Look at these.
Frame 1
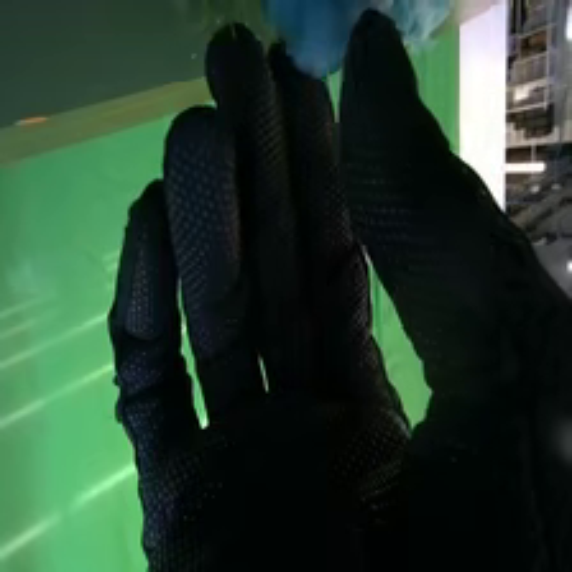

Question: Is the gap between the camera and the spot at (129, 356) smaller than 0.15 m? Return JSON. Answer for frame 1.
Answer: {"result": true}

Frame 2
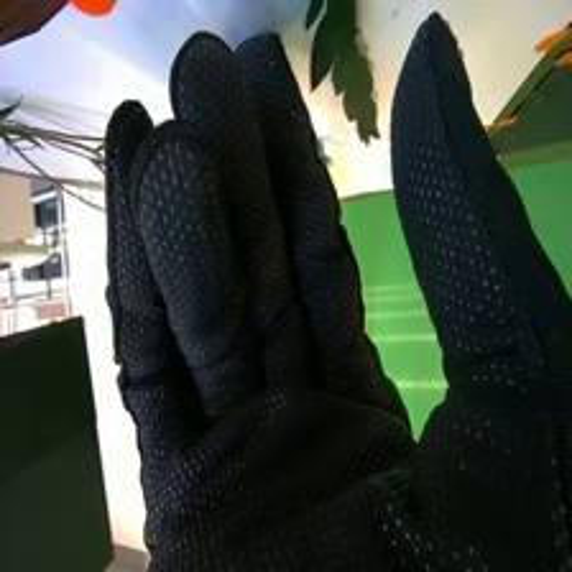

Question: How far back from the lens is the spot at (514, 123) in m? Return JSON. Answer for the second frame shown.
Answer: {"result_m": 0.232}

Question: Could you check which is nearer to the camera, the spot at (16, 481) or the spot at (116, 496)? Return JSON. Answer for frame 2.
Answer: {"result": "spot at (16, 481)"}

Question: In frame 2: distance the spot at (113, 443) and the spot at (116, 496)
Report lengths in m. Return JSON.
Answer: {"result_m": 0.288}

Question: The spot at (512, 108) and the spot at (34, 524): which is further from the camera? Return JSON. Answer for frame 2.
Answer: {"result": "spot at (34, 524)"}

